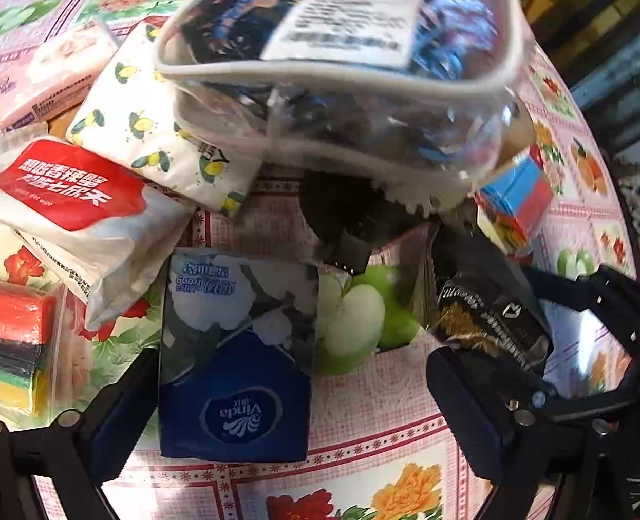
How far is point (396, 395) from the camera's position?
142 millimetres

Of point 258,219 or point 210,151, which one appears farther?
point 258,219

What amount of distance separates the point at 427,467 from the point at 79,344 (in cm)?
17.9

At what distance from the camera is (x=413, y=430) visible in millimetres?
139

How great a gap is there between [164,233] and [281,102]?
2.51 inches

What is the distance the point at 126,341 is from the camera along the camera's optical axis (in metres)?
0.110

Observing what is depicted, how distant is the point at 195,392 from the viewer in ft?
0.305

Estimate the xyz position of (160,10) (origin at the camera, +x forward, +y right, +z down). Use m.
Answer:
(0.153, -0.111, -0.182)

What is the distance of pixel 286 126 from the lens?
67mm

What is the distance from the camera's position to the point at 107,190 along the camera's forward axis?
0.284ft

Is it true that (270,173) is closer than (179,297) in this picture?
No

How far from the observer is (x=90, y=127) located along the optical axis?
8.1 cm

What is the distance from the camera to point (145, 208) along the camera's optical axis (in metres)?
0.091

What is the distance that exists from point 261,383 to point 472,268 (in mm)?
99

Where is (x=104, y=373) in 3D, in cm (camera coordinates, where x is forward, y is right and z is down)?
(10.2, -8.8, 4.7)

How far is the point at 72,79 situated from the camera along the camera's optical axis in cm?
10.3

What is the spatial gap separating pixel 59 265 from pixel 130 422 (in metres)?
0.065

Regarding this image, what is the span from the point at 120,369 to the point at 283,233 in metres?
0.094

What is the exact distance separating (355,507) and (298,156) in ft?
0.503

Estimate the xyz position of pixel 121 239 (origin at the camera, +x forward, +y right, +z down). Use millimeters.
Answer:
(78, -57, -6)

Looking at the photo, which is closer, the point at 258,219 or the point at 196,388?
the point at 196,388
